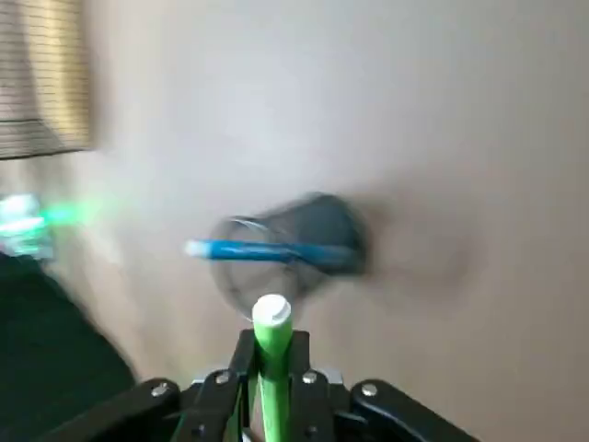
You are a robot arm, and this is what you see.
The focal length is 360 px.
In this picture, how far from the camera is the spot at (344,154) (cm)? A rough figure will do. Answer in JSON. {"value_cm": 28}
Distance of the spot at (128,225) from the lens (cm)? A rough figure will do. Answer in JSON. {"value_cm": 55}
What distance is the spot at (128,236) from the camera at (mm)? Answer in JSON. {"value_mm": 566}
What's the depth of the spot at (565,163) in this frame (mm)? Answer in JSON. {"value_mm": 194}
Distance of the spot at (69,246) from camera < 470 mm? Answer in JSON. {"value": false}
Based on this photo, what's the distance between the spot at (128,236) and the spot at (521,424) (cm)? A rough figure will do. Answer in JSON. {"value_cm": 54}
